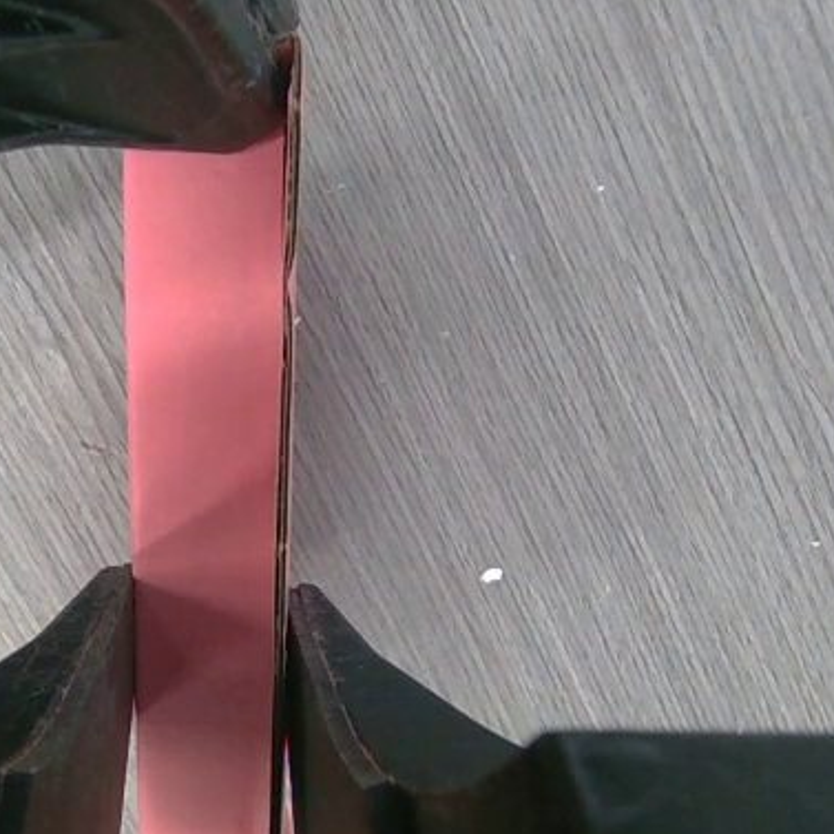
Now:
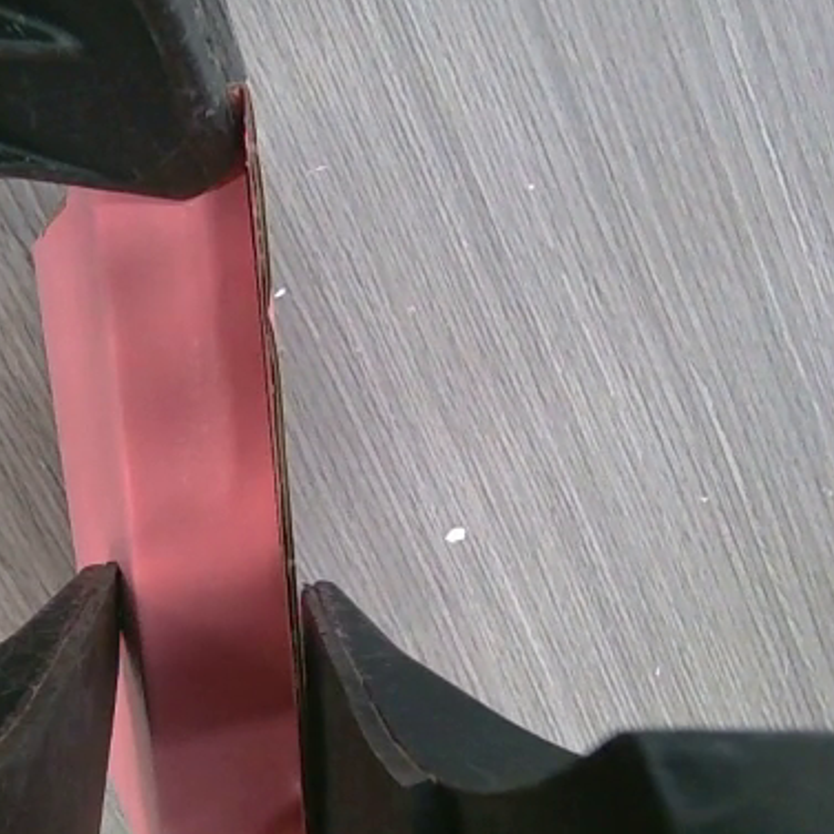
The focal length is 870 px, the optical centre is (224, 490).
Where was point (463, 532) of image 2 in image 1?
[500, 572]
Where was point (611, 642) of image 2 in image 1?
[679, 697]
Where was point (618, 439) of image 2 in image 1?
[701, 474]
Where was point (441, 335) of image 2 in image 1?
[480, 361]
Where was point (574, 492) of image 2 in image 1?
[639, 533]
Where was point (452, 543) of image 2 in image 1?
[487, 583]
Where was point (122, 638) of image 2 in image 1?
moved
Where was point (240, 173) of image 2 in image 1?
moved
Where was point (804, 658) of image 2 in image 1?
out of view
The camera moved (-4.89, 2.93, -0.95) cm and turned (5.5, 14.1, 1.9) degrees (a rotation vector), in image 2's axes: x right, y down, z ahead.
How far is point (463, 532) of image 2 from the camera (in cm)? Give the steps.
Match in image 1: (500, 572)
Lens distortion: small
Corrected for the turn = (500, 572) rotated by (-5.5, -14.1, -1.9) degrees = (283, 646)
Parallax in x = 283 - 463 = -180 px
Pixels from centre = 283 - 224 = 59 px
Depth = (focal length · move right - pixels from centre · move ahead) / parallax = (870 · (-4.89) - 59 · (-0.95)) / (-180) = (-4254.3 - (-56.05)) / (-180) = -4198.25 / (-180) = 23.3 cm
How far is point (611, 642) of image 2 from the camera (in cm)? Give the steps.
Match in image 1: (679, 697)
Lens distortion: small
Corrected for the turn = (679, 697) rotated by (-5.5, -14.1, -1.9) degrees = (448, 754)
Parallax in x = 448 - 611 = -163 px
Pixels from centre = 448 - 224 = 224 px
Depth = (focal length · move right - pixels from centre · move ahead) / parallax = (870 · (-4.89) - 224 · (-0.95)) / (-163) = (-4254.3 - (-212.8)) / (-163) = -4041.5 / (-163) = 24.8 cm
